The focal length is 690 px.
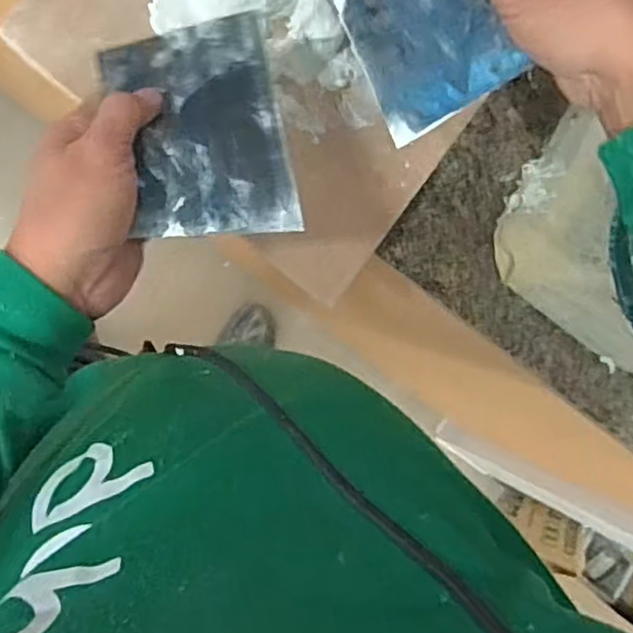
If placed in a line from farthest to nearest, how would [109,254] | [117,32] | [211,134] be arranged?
[117,32] > [211,134] > [109,254]

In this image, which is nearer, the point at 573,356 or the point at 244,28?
the point at 244,28

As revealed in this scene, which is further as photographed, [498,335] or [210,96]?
[498,335]

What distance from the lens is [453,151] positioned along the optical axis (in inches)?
21.65

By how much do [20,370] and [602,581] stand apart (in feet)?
4.478

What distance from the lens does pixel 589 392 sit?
0.598 meters

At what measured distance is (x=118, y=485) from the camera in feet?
1.007

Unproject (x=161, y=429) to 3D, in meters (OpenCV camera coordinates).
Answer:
(-0.076, 0.054, 0.338)

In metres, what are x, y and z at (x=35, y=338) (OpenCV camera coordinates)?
(-0.136, 0.010, 0.324)

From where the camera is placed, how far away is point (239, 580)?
0.249 m

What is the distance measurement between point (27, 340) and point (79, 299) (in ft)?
0.113

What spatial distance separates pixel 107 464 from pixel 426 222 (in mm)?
321

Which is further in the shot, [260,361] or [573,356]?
[573,356]

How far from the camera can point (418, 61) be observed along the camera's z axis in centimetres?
40.5

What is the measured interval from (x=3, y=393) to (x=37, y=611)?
11.8 centimetres

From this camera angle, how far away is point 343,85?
0.495 m

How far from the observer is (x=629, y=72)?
1.140 feet

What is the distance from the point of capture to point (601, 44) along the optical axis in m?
0.347

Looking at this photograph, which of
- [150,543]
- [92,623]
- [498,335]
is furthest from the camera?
[498,335]

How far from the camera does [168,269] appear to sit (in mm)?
1326

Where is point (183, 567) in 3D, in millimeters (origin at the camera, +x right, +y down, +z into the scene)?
(-48, 87, 251)

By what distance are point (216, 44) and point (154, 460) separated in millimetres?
240

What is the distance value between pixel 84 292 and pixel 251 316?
1011 millimetres
